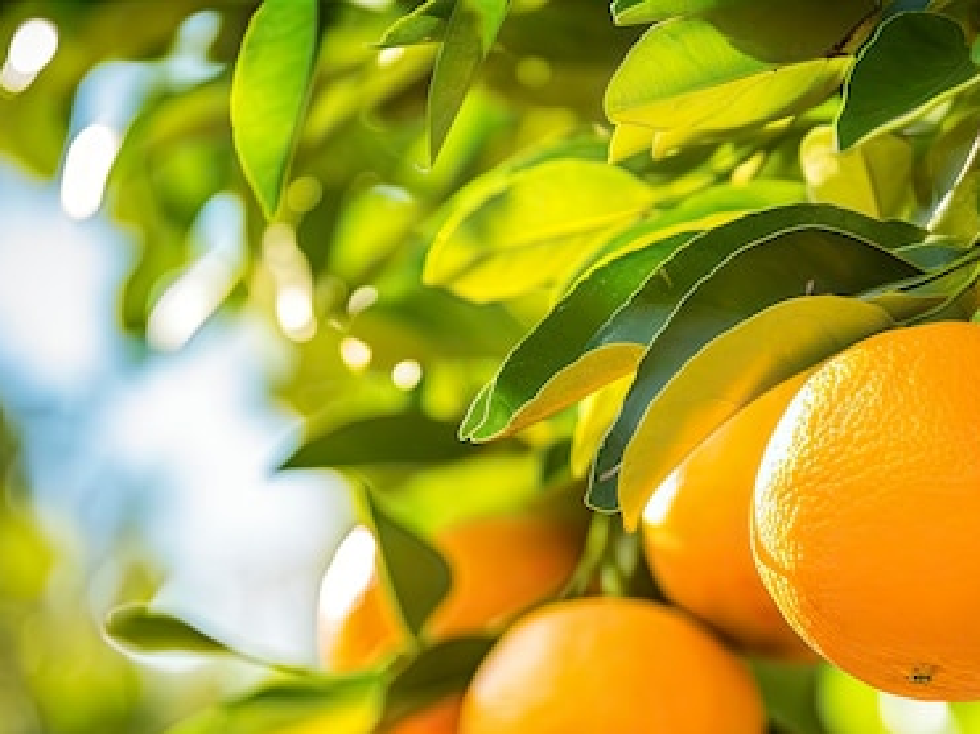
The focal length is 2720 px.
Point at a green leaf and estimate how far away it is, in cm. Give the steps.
Location: (637, 315)
Endpoints: (463, 421), (912, 225)
Size in the image = √((912 - 463)² + (421 - 225)²) = 490 px
Physical size ≈ 10.0 cm
Depth = focal length × physical size / size in the image = 2720 × 10.0 / 490 = 55.5 cm
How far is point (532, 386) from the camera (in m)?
0.560
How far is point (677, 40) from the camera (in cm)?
58.8
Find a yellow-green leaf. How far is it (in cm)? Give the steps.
Location: (735, 381)
Endpoints: (619, 476), (857, 299)
Size in the image = √((857 - 619)² + (476 - 299)²) = 297 px
Physical size ≈ 5.9 cm
Depth = focal length × physical size / size in the image = 2720 × 5.9 / 297 = 54.0 cm
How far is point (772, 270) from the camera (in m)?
0.546
